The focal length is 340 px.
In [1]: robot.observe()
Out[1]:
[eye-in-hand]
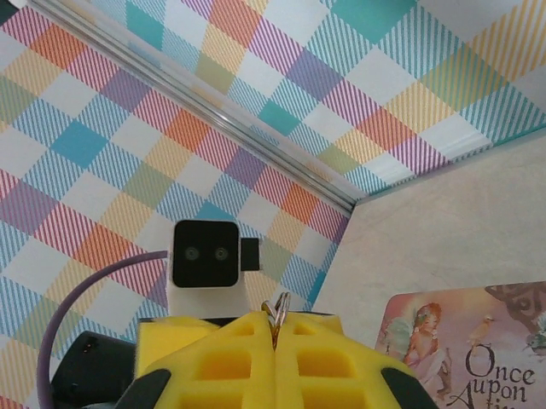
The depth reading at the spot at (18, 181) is 694 millimeters.
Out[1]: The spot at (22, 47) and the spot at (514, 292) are 996 millimeters apart.
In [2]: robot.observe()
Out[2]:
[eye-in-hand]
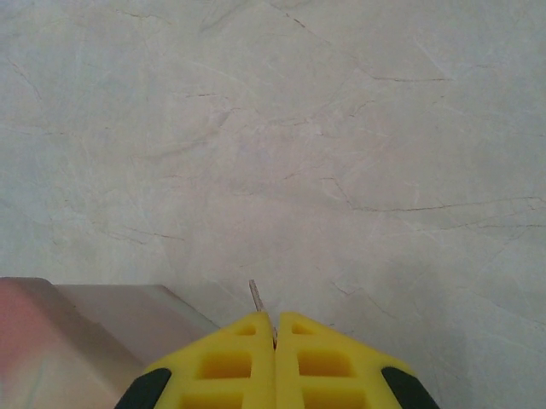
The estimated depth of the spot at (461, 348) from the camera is 133 millimeters.
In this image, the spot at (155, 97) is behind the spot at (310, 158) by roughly 49 millimeters.
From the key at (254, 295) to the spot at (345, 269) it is 47 millimeters.
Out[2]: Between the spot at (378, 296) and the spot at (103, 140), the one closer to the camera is the spot at (378, 296).
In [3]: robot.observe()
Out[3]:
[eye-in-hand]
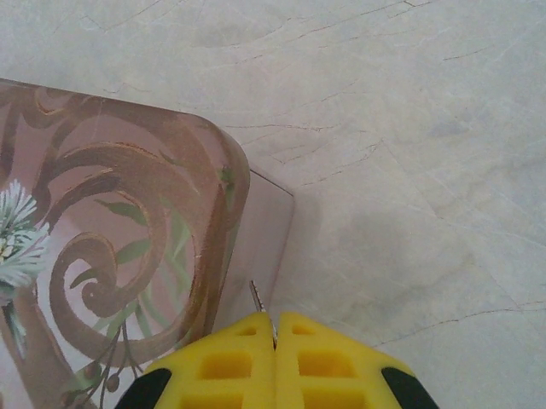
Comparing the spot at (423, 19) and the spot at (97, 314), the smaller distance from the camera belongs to the spot at (97, 314).
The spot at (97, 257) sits 80 millimeters from the camera.
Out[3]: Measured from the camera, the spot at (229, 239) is 80 millimeters away.
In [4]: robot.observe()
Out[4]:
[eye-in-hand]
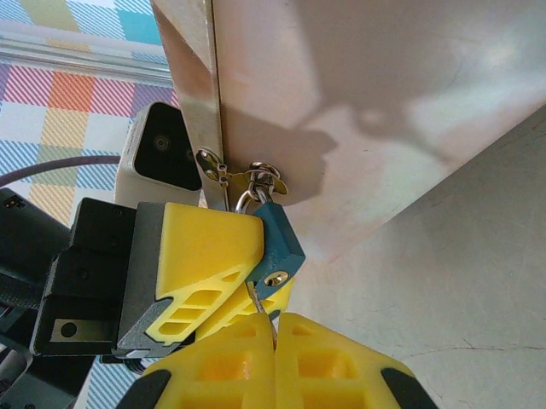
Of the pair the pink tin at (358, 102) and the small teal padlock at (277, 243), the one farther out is the small teal padlock.
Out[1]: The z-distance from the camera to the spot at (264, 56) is 642 millimeters.
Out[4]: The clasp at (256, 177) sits 124 millimeters from the camera.
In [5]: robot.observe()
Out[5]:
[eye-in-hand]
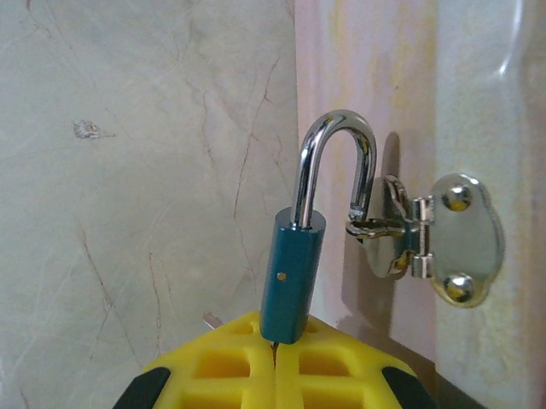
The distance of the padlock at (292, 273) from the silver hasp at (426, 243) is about 26 millimeters.
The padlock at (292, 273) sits 66 millimeters from the camera.
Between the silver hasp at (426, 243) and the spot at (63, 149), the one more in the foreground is the silver hasp at (426, 243).
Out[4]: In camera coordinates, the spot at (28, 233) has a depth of 193 millimeters.
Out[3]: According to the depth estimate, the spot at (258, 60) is 166 millimeters from the camera.
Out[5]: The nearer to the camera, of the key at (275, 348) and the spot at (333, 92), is the key at (275, 348).
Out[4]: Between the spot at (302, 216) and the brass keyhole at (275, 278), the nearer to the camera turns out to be the brass keyhole at (275, 278).
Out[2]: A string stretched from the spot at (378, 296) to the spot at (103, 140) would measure 203 millimeters.
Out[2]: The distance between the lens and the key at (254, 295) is 167 millimeters.
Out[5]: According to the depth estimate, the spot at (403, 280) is 76 millimeters from the camera.
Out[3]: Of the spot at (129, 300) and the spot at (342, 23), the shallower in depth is the spot at (129, 300).
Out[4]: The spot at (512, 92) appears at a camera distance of 66 millimeters.
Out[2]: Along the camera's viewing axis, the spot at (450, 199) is 147 millimeters out.
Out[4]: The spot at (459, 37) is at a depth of 58 millimeters.
